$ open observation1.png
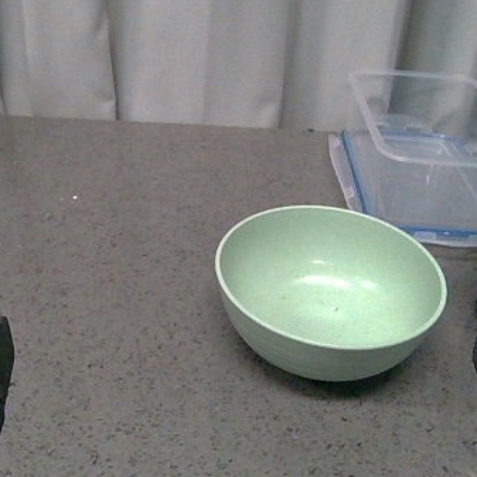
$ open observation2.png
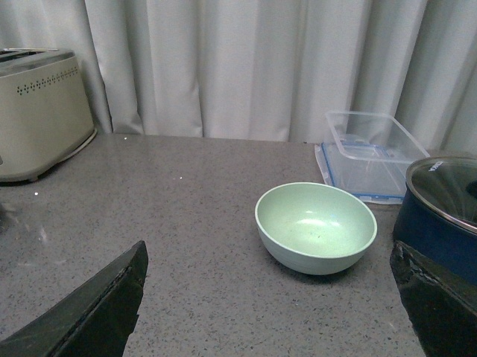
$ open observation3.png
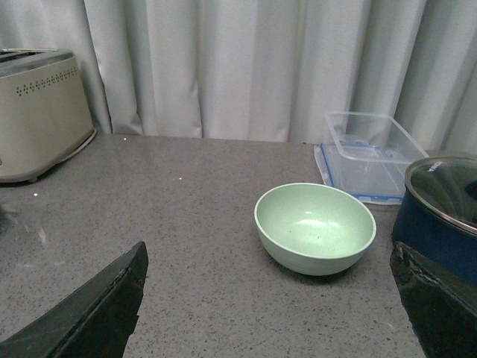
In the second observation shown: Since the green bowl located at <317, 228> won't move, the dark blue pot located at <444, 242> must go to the left in the image to meet it.
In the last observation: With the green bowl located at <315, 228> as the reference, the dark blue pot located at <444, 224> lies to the right in the picture.
